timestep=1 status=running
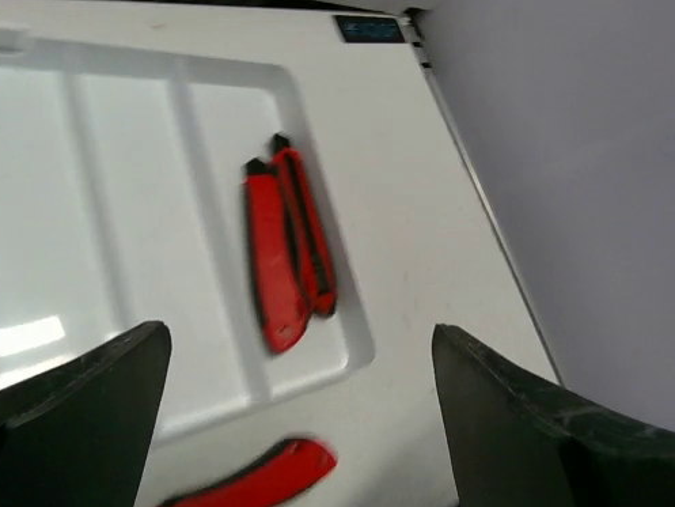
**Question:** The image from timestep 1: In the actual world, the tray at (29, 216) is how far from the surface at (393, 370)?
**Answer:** 307 millimetres

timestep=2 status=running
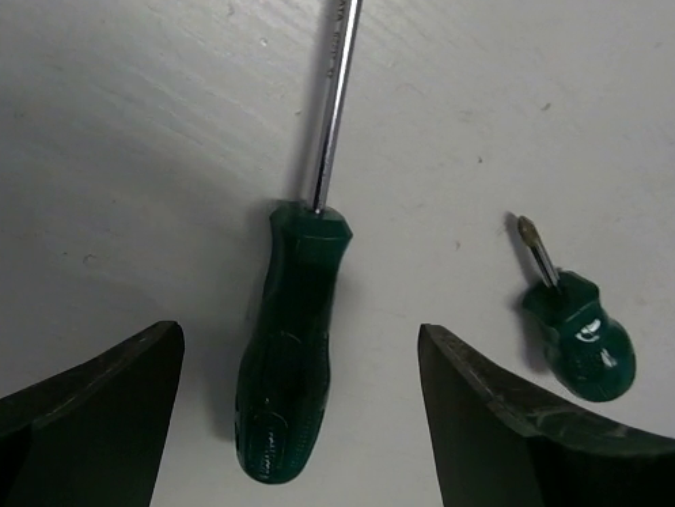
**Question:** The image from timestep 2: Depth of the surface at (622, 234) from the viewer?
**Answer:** 228 millimetres

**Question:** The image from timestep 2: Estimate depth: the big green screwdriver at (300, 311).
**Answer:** 158 millimetres

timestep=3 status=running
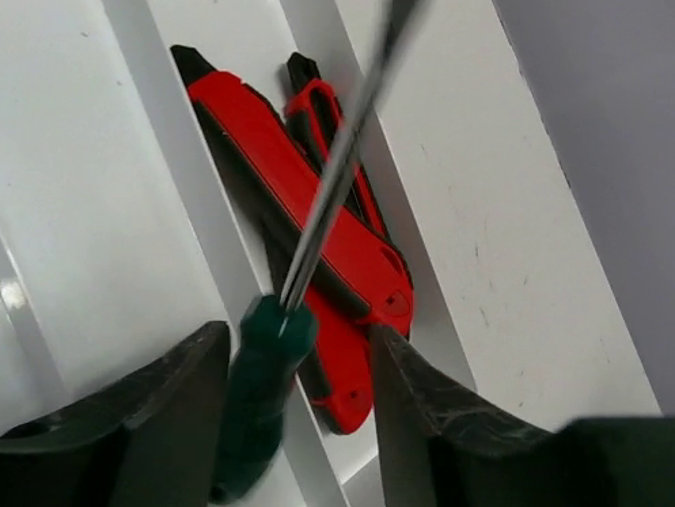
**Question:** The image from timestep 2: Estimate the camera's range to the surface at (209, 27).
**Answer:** 135 millimetres

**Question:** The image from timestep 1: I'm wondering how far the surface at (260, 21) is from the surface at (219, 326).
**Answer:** 292 millimetres

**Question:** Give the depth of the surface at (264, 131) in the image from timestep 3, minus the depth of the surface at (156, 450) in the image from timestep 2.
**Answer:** 103 millimetres

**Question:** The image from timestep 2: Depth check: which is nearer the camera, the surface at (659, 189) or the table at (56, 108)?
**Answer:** the table at (56, 108)

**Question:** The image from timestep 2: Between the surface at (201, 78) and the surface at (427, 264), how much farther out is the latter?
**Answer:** 56 millimetres

